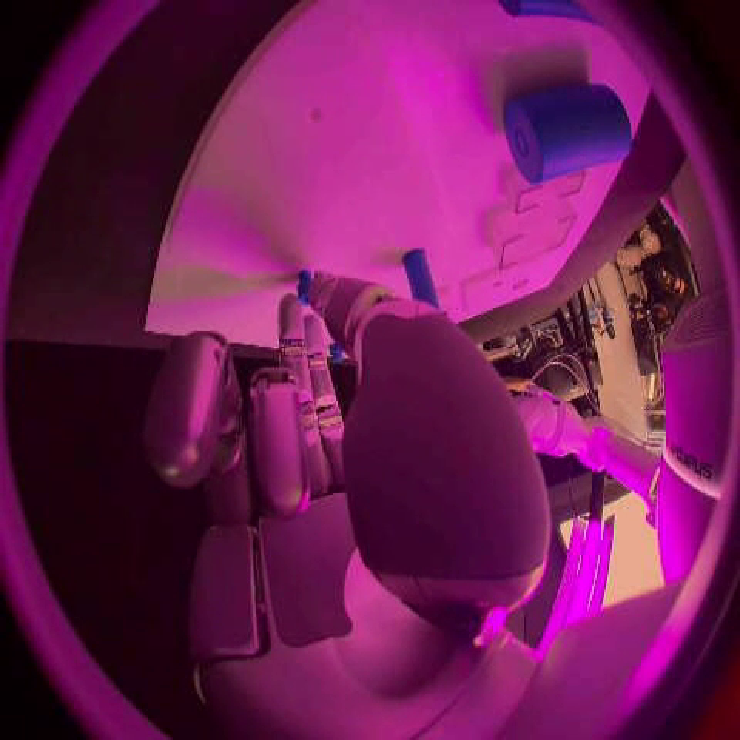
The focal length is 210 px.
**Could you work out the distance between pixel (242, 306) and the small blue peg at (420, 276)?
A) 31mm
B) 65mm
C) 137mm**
C

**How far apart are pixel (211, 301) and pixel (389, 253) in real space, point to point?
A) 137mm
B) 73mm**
A

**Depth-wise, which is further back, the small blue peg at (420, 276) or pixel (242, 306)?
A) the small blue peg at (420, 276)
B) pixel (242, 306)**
B

